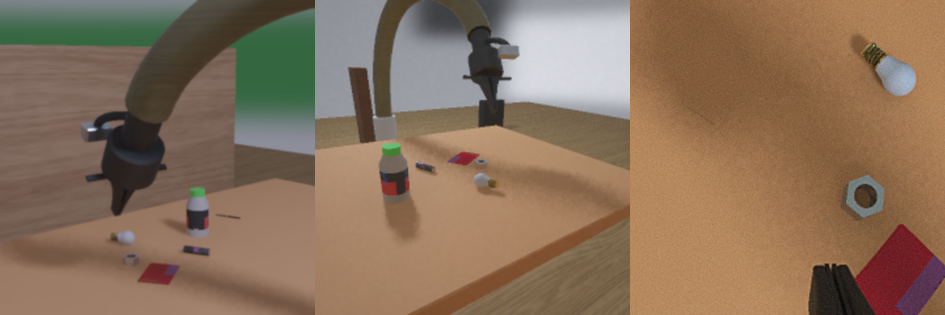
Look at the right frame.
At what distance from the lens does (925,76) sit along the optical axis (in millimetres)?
290

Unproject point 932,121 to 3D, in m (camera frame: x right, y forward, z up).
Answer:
(0.118, 0.276, 0.028)

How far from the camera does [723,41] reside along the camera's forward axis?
0.903ft

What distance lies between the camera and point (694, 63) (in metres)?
0.265

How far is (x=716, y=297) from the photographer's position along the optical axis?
214mm

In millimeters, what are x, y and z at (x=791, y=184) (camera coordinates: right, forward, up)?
(2, 245, -18)

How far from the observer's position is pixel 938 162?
0.265 meters

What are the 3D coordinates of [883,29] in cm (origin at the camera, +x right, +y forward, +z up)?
(8.8, 30.0, 11.3)

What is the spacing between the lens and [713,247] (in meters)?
0.224

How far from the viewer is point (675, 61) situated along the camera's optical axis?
0.264 m

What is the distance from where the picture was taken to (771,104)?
0.262m

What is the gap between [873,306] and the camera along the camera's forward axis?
0.224 m

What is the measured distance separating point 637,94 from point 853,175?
170mm
